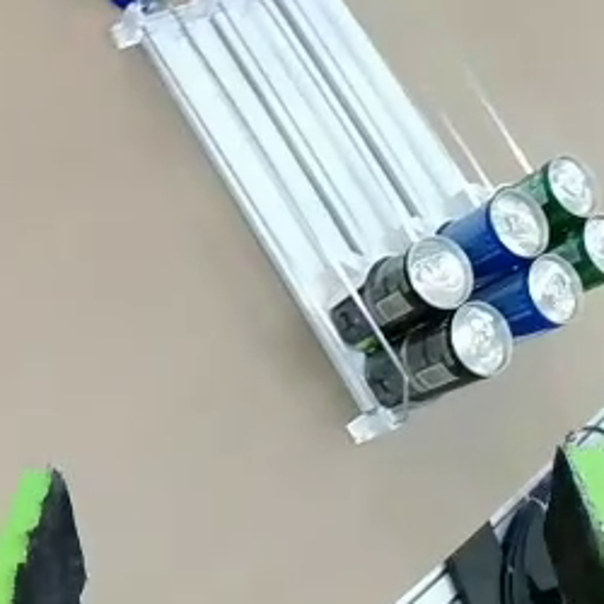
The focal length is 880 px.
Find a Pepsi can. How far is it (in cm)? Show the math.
Position in the image: (542, 295)
Edges: (520, 271), (555, 329)
Apparent size = √((555 − 520)² + (329 − 271)²) = 68 px
Real size ≈ 4.8 cm
Distance from the camera = focal length × real size / apparent size = 880 × 4.8 / 68 = 62.1 cm
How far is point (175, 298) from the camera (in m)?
0.629
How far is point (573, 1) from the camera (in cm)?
97.6
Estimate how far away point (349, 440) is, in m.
0.646
